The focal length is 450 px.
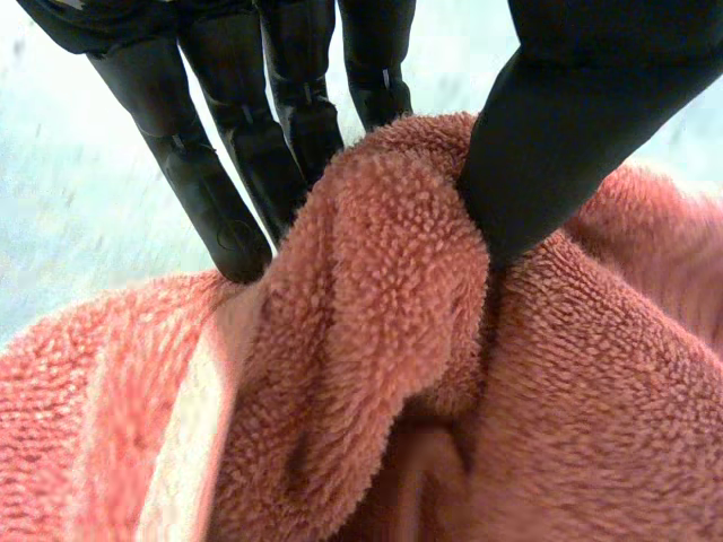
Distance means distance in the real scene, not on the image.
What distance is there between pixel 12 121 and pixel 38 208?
10.9cm

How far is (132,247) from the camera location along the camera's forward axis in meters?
0.487

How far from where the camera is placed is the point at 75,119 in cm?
50.8

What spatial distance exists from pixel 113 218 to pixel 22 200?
0.096 metres

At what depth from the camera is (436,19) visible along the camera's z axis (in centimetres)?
63.3

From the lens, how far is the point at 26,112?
1.639 ft

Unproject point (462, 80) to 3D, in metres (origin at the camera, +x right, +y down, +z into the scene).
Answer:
(0.139, -0.271, 0.615)

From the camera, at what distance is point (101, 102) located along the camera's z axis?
0.518 metres

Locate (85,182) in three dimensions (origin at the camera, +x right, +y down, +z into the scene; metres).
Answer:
(-0.311, -0.104, 0.494)

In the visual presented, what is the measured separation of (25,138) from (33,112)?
33 millimetres

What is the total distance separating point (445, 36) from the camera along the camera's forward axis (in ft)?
2.061

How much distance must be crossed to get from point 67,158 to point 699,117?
875mm

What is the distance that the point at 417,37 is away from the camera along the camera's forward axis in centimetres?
61.8

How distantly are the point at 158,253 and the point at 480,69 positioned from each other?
1.623ft

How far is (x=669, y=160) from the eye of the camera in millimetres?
645

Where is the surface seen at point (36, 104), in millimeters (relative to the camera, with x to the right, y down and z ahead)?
(-373, -195, 503)

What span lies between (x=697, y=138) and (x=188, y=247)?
0.742 metres

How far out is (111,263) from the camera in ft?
1.574
